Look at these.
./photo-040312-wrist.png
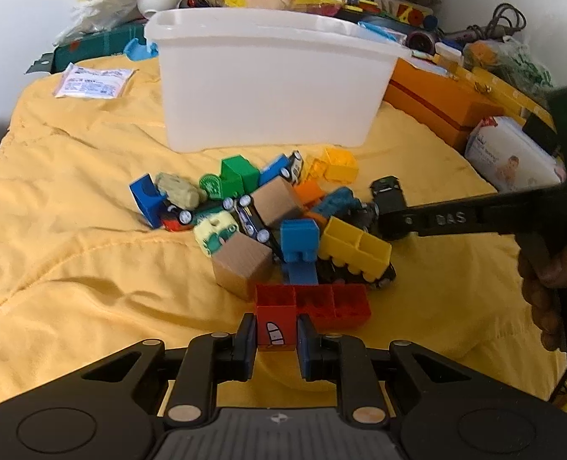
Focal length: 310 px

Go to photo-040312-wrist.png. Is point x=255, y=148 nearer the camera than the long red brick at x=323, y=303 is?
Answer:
no
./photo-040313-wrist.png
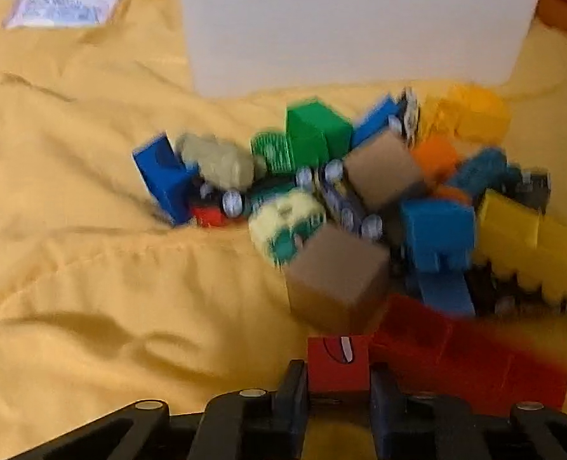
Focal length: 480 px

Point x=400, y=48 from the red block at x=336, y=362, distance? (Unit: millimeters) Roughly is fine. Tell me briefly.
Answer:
Around 231 mm, point to point.
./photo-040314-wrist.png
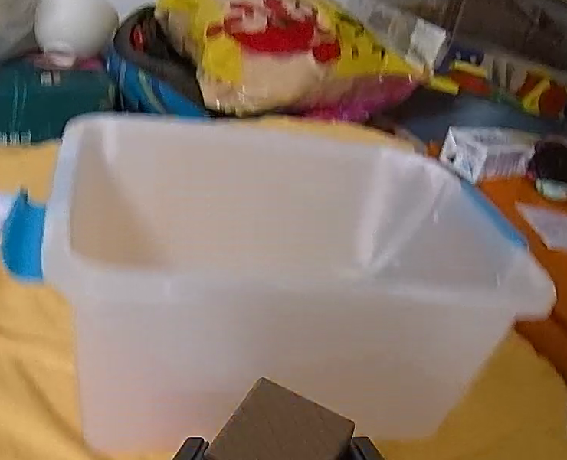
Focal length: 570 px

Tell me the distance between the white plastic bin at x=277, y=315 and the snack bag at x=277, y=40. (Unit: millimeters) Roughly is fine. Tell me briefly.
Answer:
roughly 371 mm
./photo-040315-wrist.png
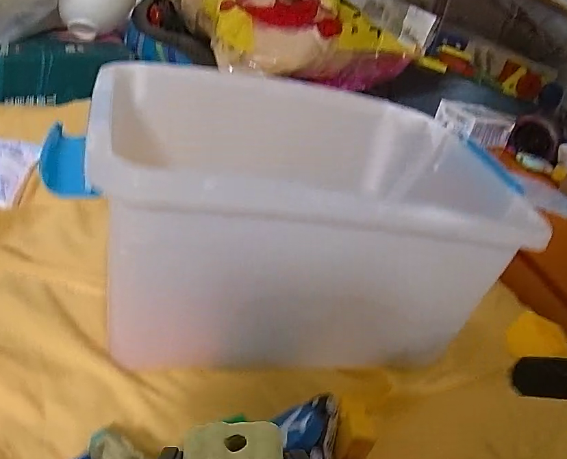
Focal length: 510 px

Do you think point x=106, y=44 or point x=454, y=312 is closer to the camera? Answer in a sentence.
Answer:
Point x=454, y=312 is nearer.
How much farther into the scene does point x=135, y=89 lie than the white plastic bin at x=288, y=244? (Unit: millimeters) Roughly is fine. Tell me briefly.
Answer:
Estimated 92 mm.
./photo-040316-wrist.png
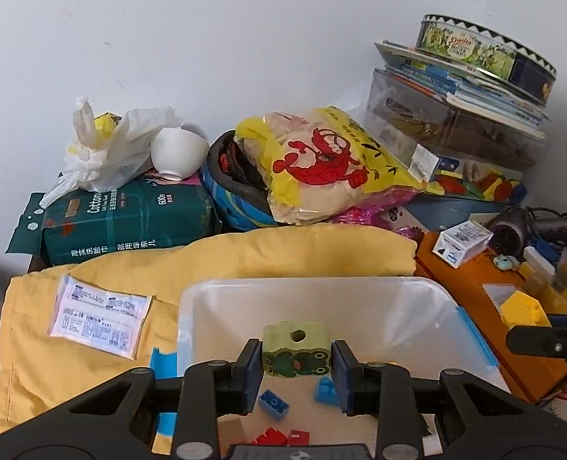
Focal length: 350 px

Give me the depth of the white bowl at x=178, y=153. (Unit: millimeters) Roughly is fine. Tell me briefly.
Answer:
About 523 mm.
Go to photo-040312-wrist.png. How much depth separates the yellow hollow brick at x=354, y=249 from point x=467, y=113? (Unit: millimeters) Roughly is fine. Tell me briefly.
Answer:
184 mm, approximately.
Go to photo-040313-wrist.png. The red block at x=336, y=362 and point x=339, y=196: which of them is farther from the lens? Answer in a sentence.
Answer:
Point x=339, y=196 is farther.
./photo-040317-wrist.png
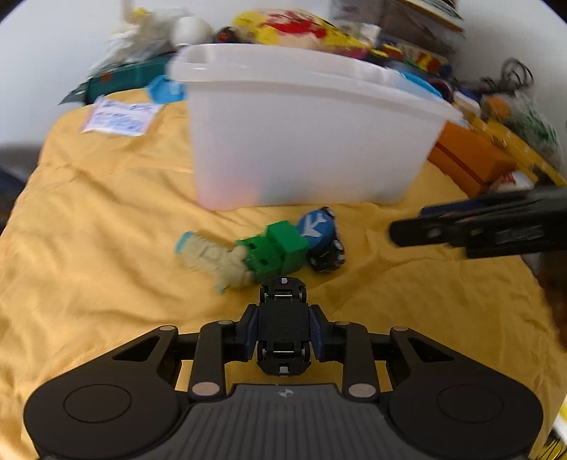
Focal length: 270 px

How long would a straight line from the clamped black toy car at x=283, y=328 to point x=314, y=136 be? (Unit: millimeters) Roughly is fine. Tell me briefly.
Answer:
About 154 mm, straight-line.
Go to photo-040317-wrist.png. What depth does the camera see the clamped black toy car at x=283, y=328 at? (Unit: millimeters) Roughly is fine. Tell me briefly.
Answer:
Roughly 128 mm from the viewpoint.
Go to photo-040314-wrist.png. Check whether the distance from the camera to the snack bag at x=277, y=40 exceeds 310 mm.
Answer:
yes
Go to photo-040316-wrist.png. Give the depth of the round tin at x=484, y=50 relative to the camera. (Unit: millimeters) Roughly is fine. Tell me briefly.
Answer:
Estimated at 402 mm.
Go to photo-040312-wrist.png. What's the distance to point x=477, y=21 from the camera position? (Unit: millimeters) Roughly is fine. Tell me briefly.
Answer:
About 519 mm from the camera.
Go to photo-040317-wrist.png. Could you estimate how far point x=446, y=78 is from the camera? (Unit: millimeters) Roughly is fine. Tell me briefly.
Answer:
Approximately 460 mm.
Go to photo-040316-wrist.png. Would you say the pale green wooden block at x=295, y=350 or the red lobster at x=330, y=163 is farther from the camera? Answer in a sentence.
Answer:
The red lobster is more distant.
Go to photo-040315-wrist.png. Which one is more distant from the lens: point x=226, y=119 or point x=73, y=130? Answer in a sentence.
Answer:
That's point x=73, y=130.
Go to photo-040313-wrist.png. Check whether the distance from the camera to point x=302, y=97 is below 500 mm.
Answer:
yes
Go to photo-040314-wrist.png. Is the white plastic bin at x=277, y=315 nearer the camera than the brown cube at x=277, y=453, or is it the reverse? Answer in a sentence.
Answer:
The brown cube is closer to the camera.
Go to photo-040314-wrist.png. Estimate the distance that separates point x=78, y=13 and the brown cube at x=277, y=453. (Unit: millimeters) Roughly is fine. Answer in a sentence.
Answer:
It's about 582 mm.
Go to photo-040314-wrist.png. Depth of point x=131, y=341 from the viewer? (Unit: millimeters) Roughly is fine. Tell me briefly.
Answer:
250 mm from the camera.
